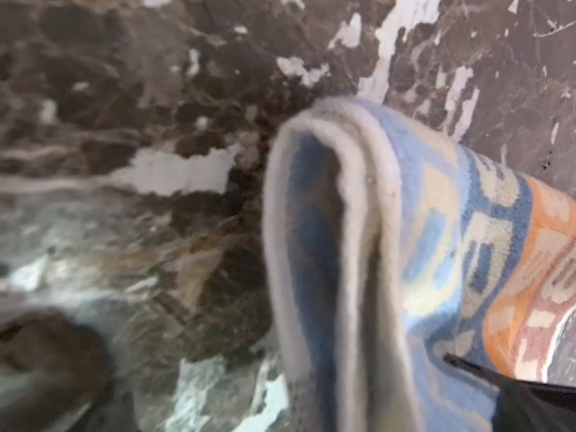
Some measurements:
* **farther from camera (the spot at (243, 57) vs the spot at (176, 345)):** The spot at (176, 345)
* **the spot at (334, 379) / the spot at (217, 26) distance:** 2.8 inches
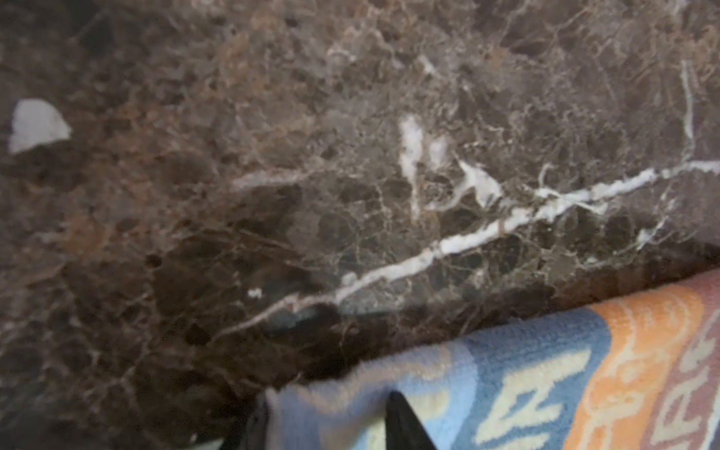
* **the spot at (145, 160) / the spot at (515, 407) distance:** 5.3 inches
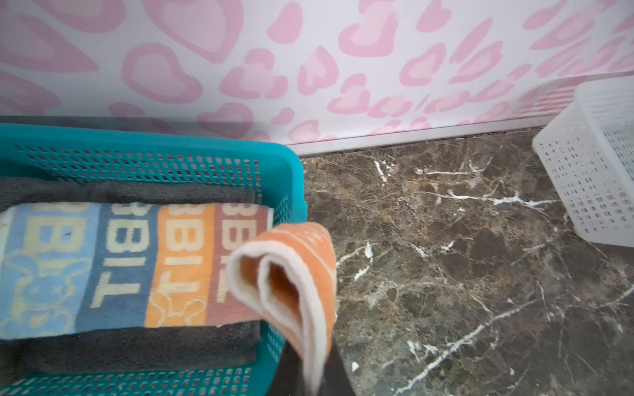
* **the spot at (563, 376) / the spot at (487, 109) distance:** 16.2 inches
